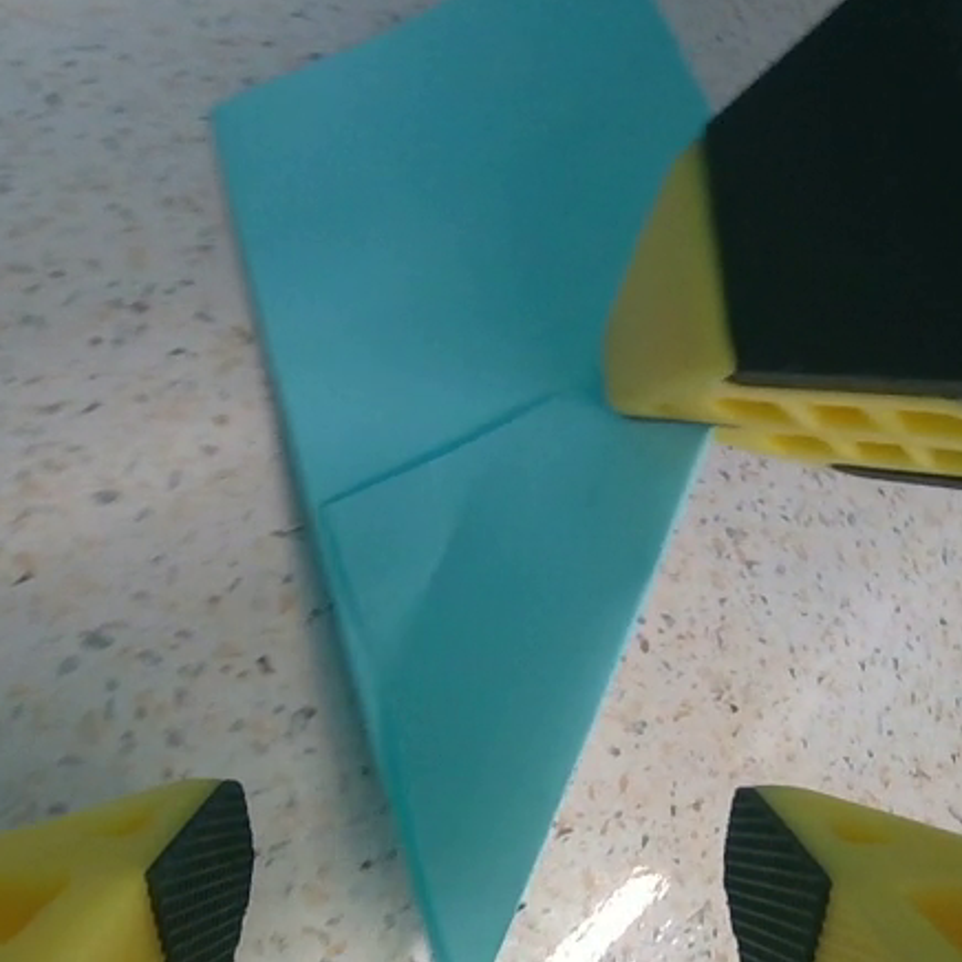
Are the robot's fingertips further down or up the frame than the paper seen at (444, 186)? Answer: Down.
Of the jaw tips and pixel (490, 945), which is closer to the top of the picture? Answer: The jaw tips.
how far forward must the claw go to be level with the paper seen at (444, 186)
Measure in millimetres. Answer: Approximately 139 mm.
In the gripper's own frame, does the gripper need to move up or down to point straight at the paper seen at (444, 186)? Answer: Up.
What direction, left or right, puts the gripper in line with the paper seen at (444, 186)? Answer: Left.
